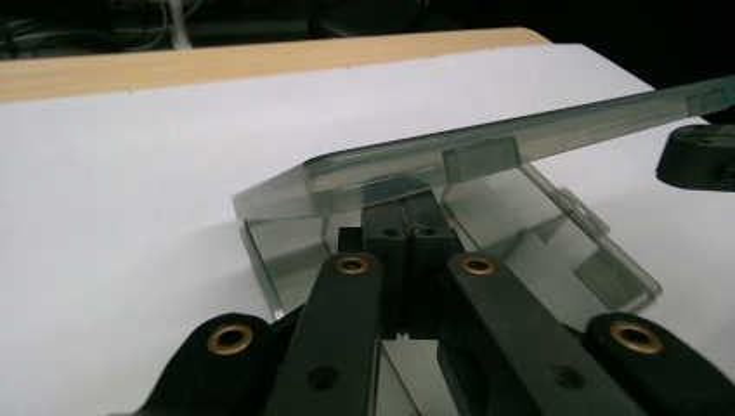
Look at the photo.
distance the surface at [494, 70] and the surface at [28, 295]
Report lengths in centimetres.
It comes to 45.8 cm.

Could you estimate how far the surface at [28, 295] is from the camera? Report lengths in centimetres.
The surface at [28, 295] sits about 18.4 cm away.

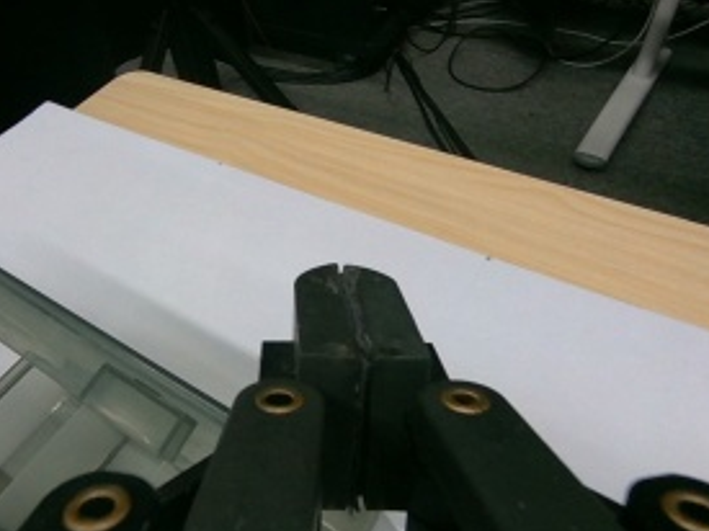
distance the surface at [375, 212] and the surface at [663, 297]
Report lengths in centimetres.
It comes to 17.7 cm.

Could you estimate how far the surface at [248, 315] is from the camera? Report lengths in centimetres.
The surface at [248, 315] sits about 31.1 cm away.

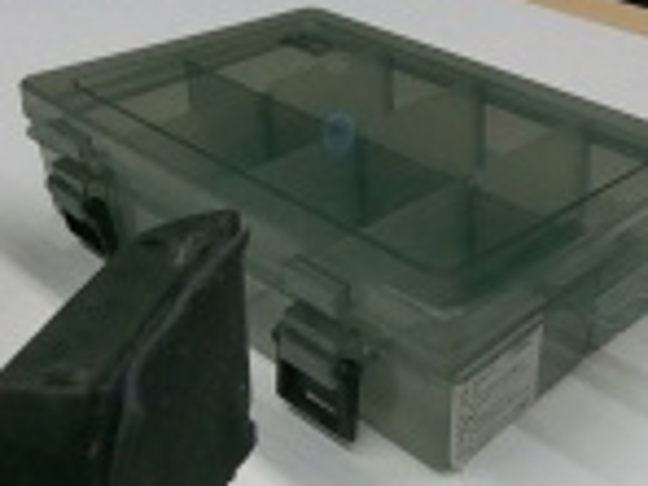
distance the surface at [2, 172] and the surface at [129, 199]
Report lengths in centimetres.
It comes to 10.6 cm.

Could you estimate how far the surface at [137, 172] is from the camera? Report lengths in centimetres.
The surface at [137, 172] sits about 29.6 cm away.

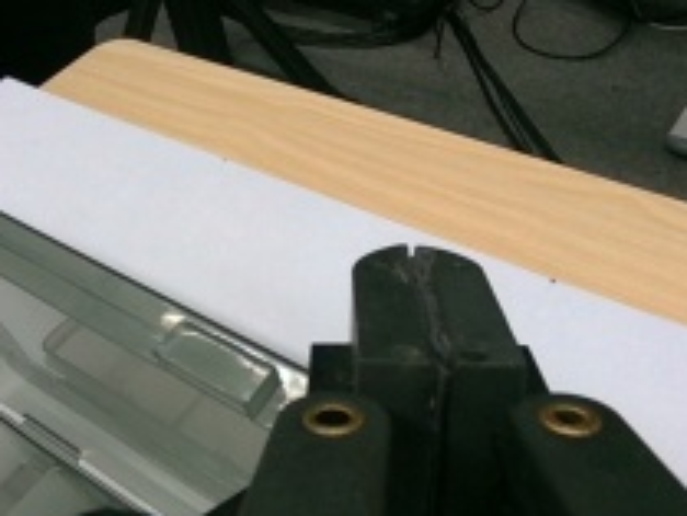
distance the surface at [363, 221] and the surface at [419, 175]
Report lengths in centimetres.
It comes to 6.7 cm.

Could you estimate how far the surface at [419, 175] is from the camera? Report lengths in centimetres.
The surface at [419, 175] sits about 42.1 cm away.

